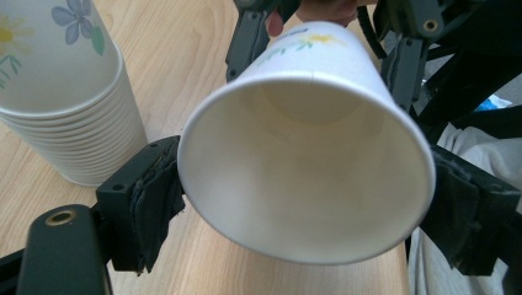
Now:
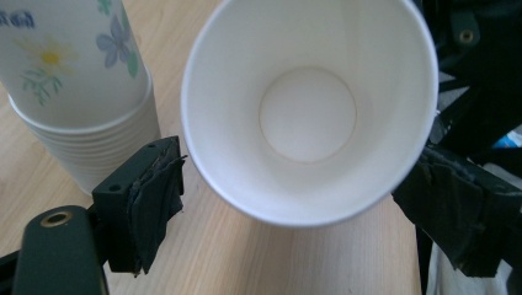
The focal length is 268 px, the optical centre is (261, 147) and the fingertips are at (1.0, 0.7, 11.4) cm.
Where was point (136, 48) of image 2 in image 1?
[100, 23]
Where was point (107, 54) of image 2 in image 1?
[67, 29]
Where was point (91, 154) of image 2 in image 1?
[66, 138]
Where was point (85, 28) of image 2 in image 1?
[38, 2]
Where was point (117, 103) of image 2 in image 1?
[86, 83]
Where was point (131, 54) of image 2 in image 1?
[94, 29]
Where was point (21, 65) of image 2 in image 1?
out of view
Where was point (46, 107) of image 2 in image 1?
[7, 90]
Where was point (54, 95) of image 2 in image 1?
[14, 76]
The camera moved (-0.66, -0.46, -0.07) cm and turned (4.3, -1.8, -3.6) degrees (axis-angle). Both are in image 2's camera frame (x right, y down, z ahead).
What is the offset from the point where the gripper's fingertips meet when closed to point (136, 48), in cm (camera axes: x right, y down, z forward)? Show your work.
In image 1: (100, 23)
Lens distortion: small
With the camera's turn undone = (100, 23) rotated by (-4.3, 1.8, 3.6) degrees = (123, 40)
Shift in x = 123 - 136 = -13 px
Pixels from centre = 123 - 261 = -138 px
Depth = (focal length × move right - pixels from centre × move ahead) / shift = (268 × (-0.66) - (-138) × (-0.07)) / (-13) = (-176.88 - 9.66) / (-13) = -186.54 / (-13) = 14.3 cm
Right of the camera = (x - centre x) × depth / focal length = (136 - 261) × 14.3 / 268 = -6.7 cm
Down from the camera = (y - centre y) × depth / focal length = (48 - 147) × 14.3 / 268 = -5.3 cm
From the fingertips = (right, down, depth) - fingertips = (-6.7, -5.3, 14.3) - (1.0, 0.7, 11.4) = (-7.7, -6.0, 2.9) cm
Between the fingers? no
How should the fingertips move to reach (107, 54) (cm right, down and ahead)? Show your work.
In image 1: (67, 29)
Lens distortion: small
With the camera's turn undone = (67, 29) rotated by (-4.3, 1.8, 3.6) degrees = (92, 44)
Shift in x = 92 - 107 = -15 px
Pixels from centre = 92 - 261 = -169 px
Depth = (focal length × move right - pixels from centre × move ahead) / shift = (268 × (-0.66) - (-169) × (-0.07)) / (-15) = (-176.88 - 11.83) / (-15) = -188.71 / (-15) = 12.6 cm
Right of the camera = (x - centre x) × depth / focal length = (107 - 261) × 12.6 / 268 = -7.2 cm
Down from the camera = (y - centre y) × depth / focal length = (54 - 147) × 12.6 / 268 = -4.4 cm
From the fingertips = (right, down, depth) - fingertips = (-7.2, -4.4, 12.6) - (1.0, 0.7, 11.4) = (-8.2, -5.1, 1.2) cm
Between the fingers? no
